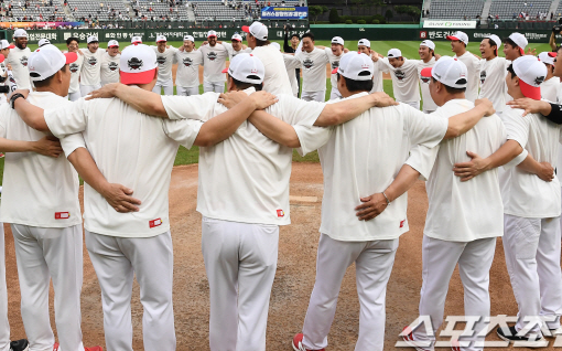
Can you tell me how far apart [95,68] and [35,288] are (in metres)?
12.1

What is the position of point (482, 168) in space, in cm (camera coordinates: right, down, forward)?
(163, -6, 449)

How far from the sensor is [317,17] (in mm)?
53499

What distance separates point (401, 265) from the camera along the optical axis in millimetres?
6957

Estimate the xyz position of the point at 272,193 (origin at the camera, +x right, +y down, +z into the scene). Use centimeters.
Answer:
(-6, 13, 396)

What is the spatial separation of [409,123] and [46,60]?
9.45ft

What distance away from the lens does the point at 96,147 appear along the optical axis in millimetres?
3917

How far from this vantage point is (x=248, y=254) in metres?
3.91

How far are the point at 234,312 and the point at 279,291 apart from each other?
1949 millimetres

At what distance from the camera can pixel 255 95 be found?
3850 mm

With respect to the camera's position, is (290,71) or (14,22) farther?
(14,22)

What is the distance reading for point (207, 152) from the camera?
4.03 meters

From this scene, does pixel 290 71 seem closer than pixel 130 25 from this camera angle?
Yes

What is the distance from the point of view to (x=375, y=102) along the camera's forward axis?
4078 mm

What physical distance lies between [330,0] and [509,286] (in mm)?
53583

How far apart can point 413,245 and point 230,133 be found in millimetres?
4530

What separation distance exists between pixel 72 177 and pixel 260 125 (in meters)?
1.77

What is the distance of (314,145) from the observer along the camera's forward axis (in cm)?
403

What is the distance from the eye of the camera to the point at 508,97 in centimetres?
1191

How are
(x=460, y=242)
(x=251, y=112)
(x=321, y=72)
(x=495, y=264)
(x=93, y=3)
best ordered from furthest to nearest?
(x=93, y=3), (x=321, y=72), (x=495, y=264), (x=460, y=242), (x=251, y=112)

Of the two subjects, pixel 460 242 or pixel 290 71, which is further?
pixel 290 71

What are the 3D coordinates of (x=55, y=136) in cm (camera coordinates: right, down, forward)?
(-175, -30, 405)

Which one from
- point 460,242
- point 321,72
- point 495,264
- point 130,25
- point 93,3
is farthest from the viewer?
point 93,3
